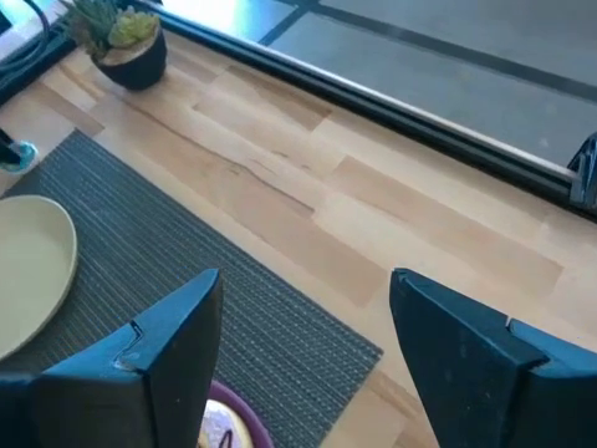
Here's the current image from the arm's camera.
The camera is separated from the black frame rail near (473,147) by 40.9 cm.
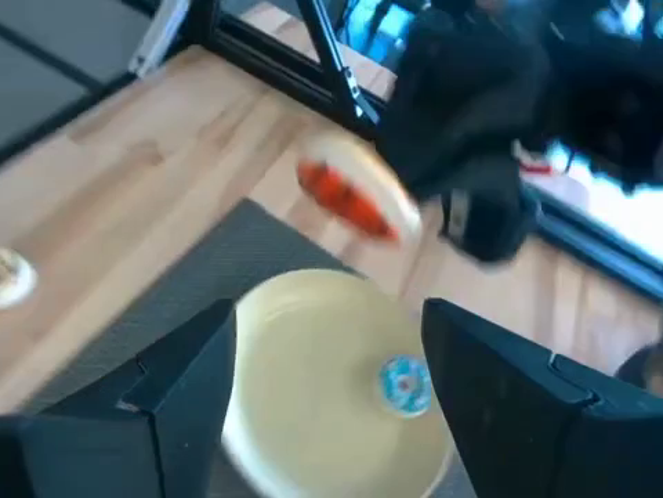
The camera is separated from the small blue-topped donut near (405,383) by 37.5 cm.
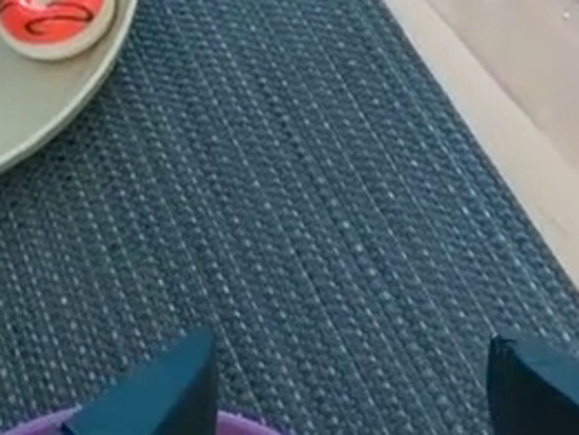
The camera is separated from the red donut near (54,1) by 30.2 cm.
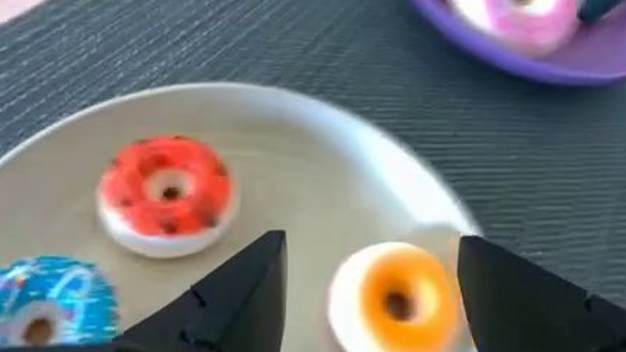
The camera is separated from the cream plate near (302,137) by 21.9 cm.
